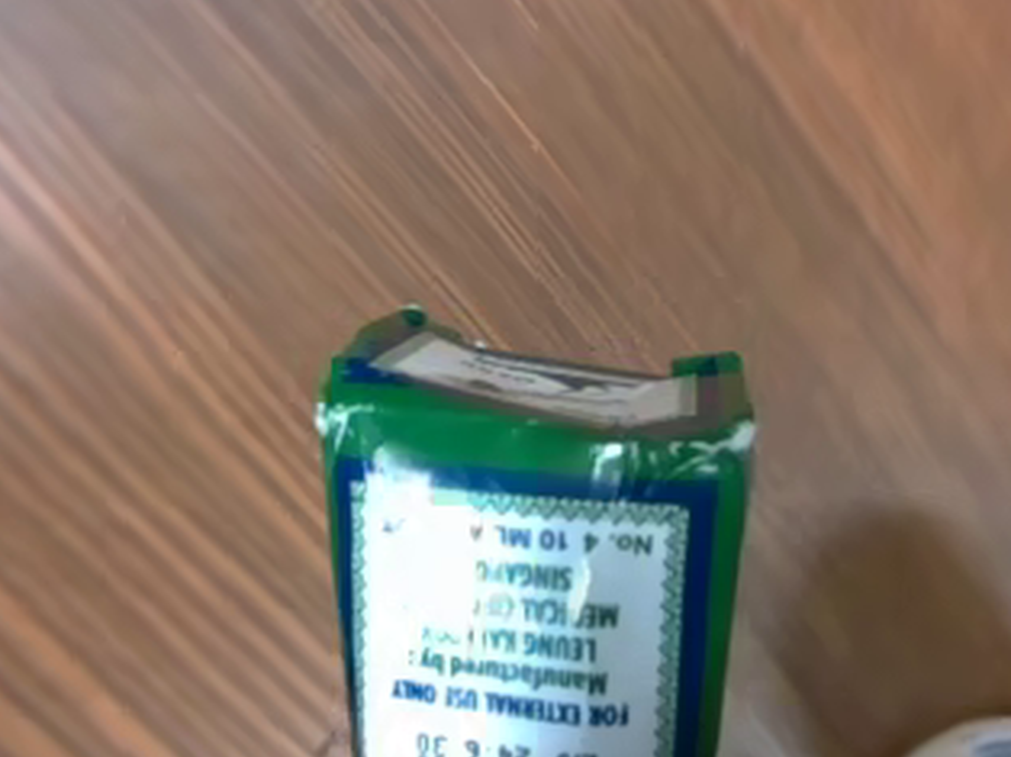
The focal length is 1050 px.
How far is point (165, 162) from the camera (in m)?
0.228
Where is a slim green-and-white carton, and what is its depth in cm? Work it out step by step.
Location: (536, 661)
Opposite edges: (349, 678), (722, 678)
Span in the image = 722 - 349 = 373 px
True span ≈ 2.7 cm
Depth = focal length · true span / span in the image = 1050 · 2.7 / 373 = 7.6 cm
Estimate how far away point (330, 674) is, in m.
0.273
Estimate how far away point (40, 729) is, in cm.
27.8
